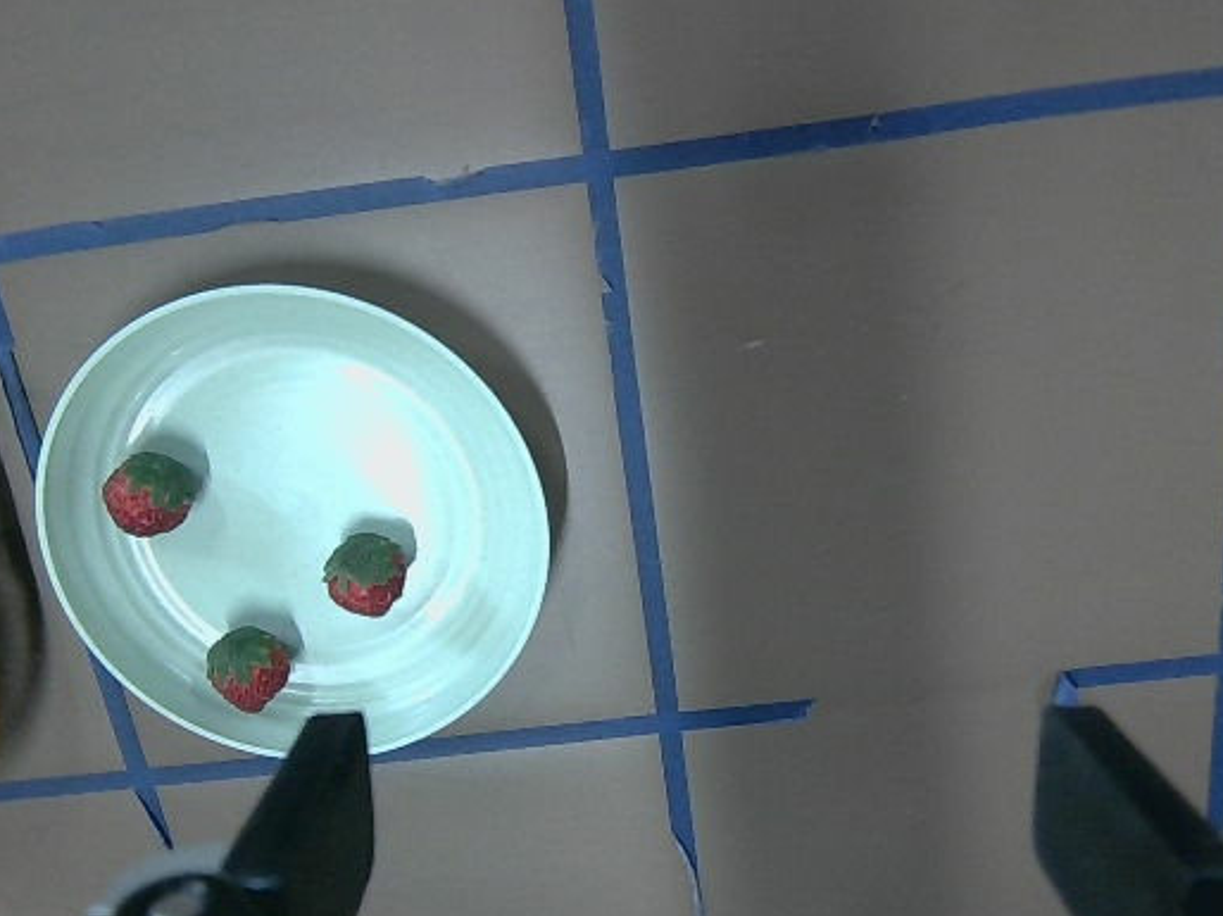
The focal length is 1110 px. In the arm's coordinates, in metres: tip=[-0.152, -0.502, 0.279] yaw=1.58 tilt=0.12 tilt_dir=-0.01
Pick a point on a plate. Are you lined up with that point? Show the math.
Plate: pixel (329, 422)
Spot straight below the gripper: (666, 334)
Gap right in the picture ≈ -0.131 m
Gap up in the picture ≈ -0.031 m
Picture right, in the arm's axes = (cos(yaw), sin(yaw)) = (cos(1.58), sin(1.58)) = (-0.009, 1.000)
Picture up, in the arm's axes = (-sin(yaw), cos(yaw)) = (-1.000, -0.009)
Move = gap right × picture right + gap up × picture up = -0.131 × (-0.009, 1.000) + (-0.031) × (-1.000, -0.009) = (0.032, -0.131) m
Target = tip + move = (-0.152, -0.502) + (0.032, -0.131) = (-0.120, -0.633) m
Length of the move = √(0.032² + (-0.131)²) = 0.135 m
Lined up (within 0.02 m)? 0.135 ≥ 0.02, so no
